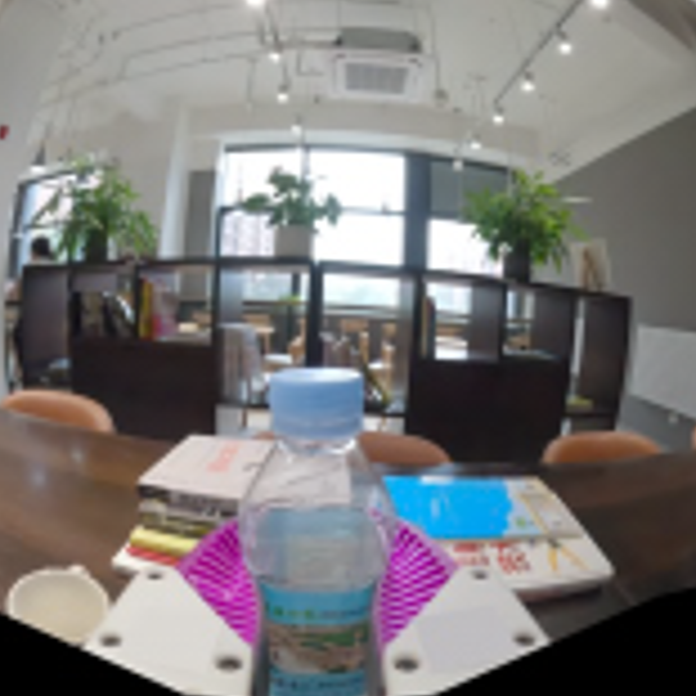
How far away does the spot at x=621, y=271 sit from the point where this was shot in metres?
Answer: ~3.51 m
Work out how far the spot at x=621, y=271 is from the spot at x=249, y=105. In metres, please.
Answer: ~5.44 m
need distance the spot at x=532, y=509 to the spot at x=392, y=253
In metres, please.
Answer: ~5.78 m
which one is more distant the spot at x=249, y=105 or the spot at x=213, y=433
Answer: the spot at x=249, y=105
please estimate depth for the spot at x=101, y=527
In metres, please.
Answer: ~0.38 m
